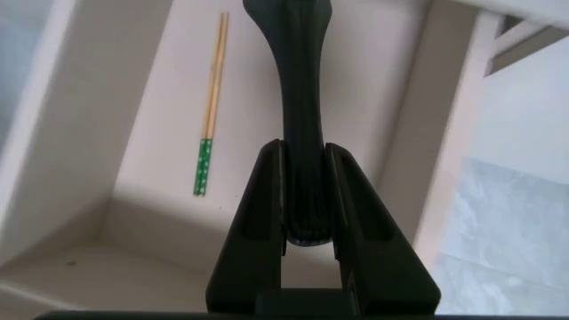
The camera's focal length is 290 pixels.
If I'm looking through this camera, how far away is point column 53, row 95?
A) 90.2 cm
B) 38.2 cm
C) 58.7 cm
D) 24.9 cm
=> D
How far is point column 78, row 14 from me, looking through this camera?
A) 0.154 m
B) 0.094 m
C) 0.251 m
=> C
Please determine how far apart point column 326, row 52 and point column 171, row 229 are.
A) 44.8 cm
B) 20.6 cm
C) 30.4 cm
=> C
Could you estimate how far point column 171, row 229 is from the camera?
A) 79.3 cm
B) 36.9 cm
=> B
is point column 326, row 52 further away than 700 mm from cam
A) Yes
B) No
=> B
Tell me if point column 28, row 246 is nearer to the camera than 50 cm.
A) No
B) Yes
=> B
